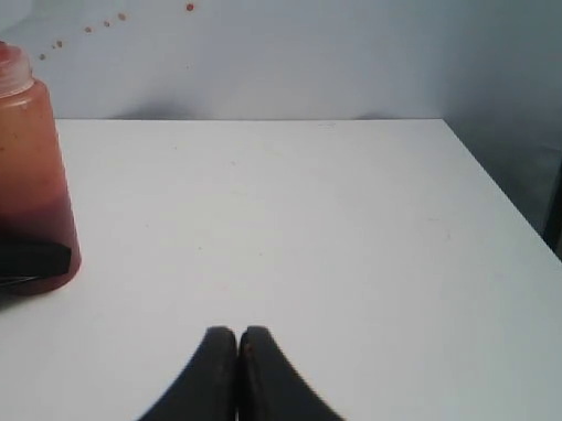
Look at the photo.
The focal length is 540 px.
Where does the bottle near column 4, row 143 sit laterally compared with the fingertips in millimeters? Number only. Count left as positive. 147
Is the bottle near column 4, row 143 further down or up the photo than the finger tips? up
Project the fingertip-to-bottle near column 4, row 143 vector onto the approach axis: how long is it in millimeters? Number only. 264
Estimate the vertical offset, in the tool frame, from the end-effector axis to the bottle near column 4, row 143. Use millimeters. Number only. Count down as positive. -8
